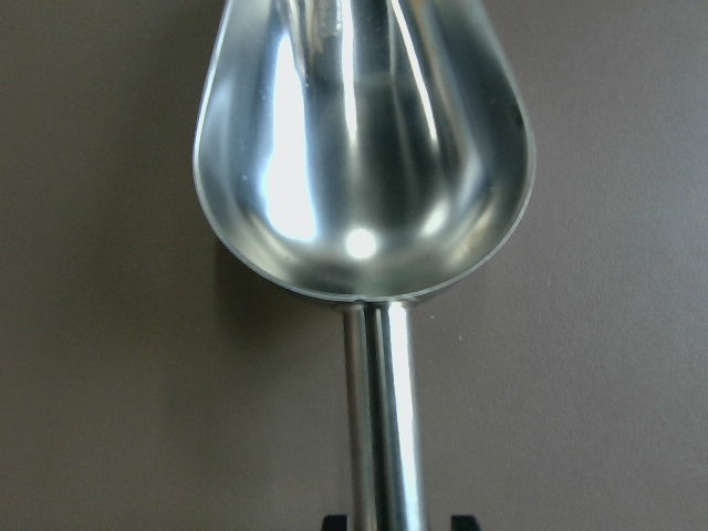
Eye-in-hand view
Operator: What's the distance from my viewpoint to the surface at <466, 263> (m)? Just the number.
Robot: 0.152
Operator: camera to the surface at <610, 220> distance pls
(Unit: m) Just the number.
Robot: 0.185
Operator: Does the surface at <663, 324> sit beyond the 0.09 m mark from the camera? Yes or no?
Robot: yes
Operator: Estimate the true distance between the surface at <443, 436> and the surface at <488, 179>. (Unit: m) Just the number.
Robot: 0.088
Operator: Depth reading at the surface at <261, 431> (m)? Just the number.
Robot: 0.176
Operator: Not the pixel distance, the real one: how far is the surface at <261, 431> from the surface at <610, 220> (m)? Just the number.
Robot: 0.145
Operator: For this image, determine the depth of the surface at <10, 406>. (Unit: m) Just the number.
Robot: 0.178
Operator: distance camera the surface at <488, 179>
(Unit: m) Just the number.
Robot: 0.157
